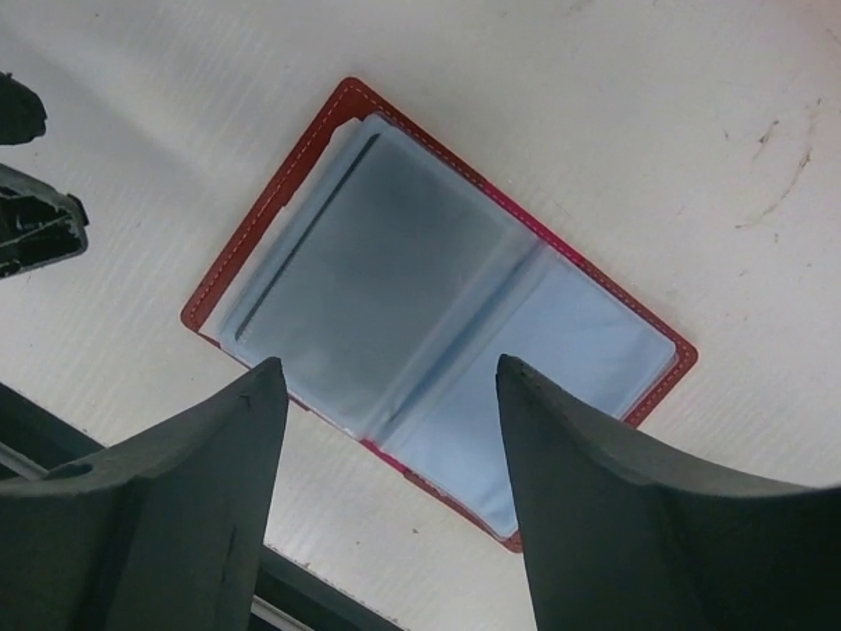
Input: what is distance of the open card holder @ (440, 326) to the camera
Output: I'd estimate 18.6 cm.
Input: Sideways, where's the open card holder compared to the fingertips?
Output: It's 1.6 cm to the right.
